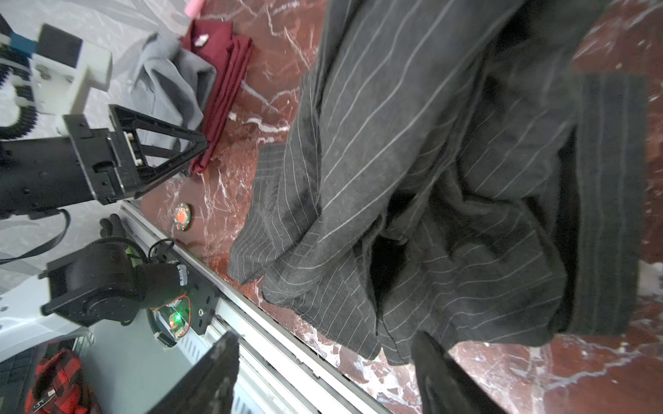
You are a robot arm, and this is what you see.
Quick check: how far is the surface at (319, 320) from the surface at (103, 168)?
About 24.5 centimeters.
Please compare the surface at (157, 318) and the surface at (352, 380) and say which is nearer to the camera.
The surface at (352, 380).
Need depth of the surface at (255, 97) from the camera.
About 38.6 centimeters.
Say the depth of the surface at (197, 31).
About 47.5 centimeters.
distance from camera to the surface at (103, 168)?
About 19.9 centimeters.
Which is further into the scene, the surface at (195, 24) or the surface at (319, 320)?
The surface at (195, 24).
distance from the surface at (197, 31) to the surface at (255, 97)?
About 23.8 centimeters.
